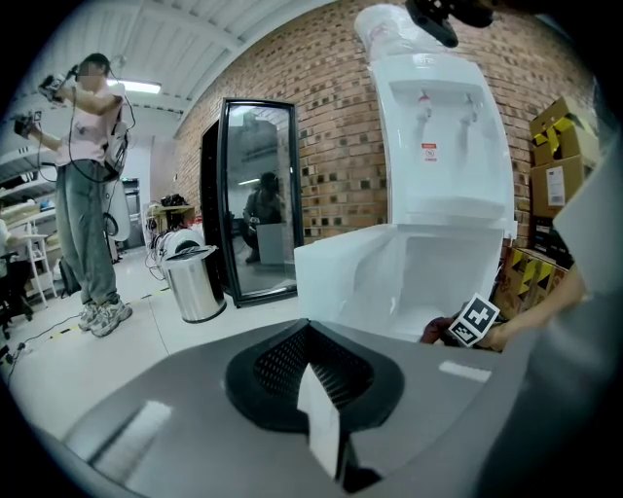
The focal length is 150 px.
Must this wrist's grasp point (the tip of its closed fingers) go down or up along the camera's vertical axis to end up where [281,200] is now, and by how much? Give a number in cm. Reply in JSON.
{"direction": "up", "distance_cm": 28.4}

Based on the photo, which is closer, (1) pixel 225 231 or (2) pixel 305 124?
(1) pixel 225 231

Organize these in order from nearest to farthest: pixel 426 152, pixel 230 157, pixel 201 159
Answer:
1. pixel 426 152
2. pixel 230 157
3. pixel 201 159

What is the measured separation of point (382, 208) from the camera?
65.6cm

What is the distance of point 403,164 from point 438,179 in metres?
0.09

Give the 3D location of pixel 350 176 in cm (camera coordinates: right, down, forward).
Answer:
(20.0, -36.6, 69.1)

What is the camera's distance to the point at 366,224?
0.71 meters

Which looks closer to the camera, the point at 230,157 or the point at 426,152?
the point at 426,152

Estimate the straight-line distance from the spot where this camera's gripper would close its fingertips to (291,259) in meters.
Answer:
0.65

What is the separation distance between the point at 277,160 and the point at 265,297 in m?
0.67

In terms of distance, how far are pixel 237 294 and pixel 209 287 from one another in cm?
13.2

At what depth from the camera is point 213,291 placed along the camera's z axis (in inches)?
23.84

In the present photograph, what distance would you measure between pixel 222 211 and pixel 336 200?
1.824 ft

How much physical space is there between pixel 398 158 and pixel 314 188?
58.6cm

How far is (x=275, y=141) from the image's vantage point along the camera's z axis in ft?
2.03

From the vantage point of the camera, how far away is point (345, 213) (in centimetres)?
75.1

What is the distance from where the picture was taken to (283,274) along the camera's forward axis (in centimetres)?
76.2

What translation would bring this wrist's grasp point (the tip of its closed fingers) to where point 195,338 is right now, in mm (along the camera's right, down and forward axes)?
(-474, 311, 332)

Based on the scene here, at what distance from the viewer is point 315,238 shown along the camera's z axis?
866mm

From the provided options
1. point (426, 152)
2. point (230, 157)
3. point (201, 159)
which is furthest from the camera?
point (201, 159)

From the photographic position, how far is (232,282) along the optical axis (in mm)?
614

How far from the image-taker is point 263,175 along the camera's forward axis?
62.9 cm

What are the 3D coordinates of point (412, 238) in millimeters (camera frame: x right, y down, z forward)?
(245, -23, 317)

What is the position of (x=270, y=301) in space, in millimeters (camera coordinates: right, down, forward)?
(-210, 268, 708)

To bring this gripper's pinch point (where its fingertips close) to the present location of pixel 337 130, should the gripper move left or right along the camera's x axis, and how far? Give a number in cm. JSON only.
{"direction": "right", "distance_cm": 13.0}

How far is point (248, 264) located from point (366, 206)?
638 mm
